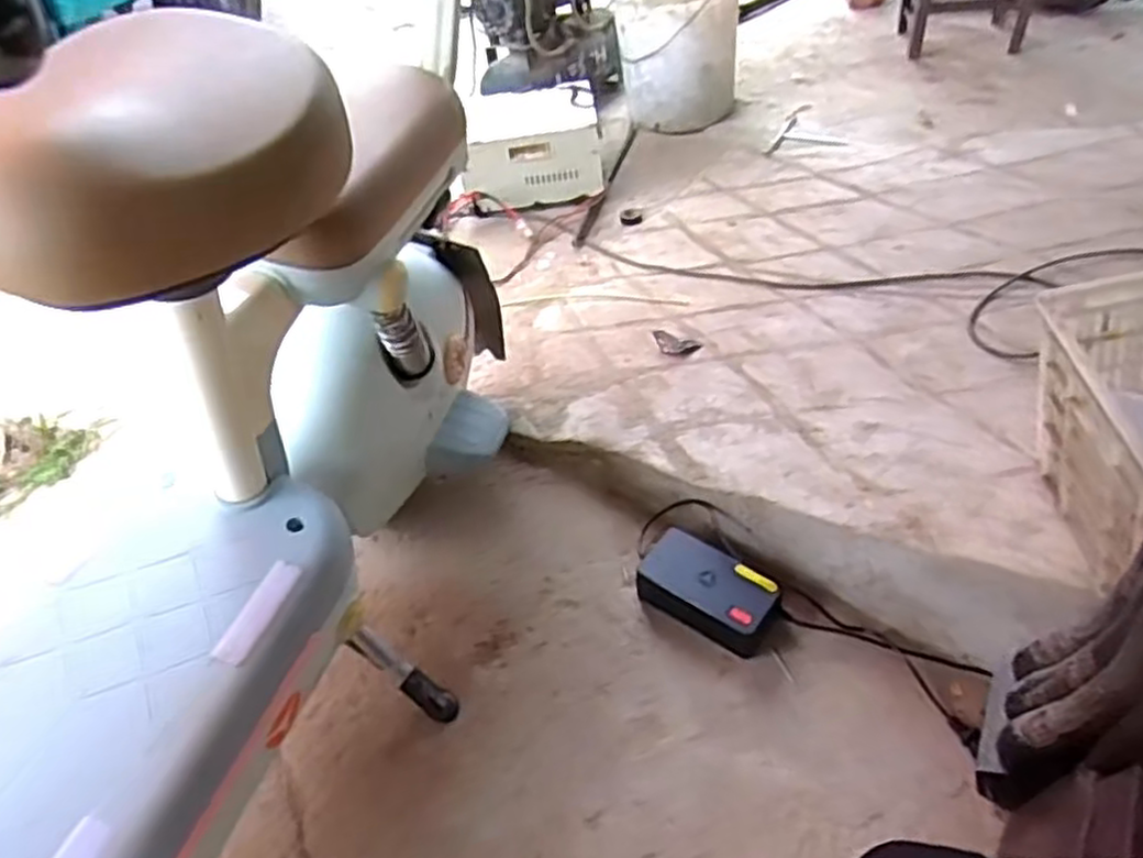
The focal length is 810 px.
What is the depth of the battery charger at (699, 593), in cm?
101.1
